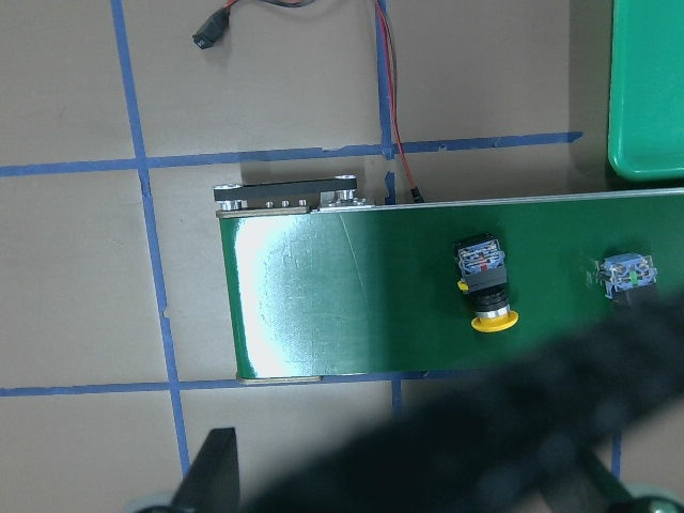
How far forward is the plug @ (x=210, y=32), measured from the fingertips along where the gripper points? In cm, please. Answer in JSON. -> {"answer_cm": 30.3}
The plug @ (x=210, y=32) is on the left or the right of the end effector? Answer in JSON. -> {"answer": "left"}
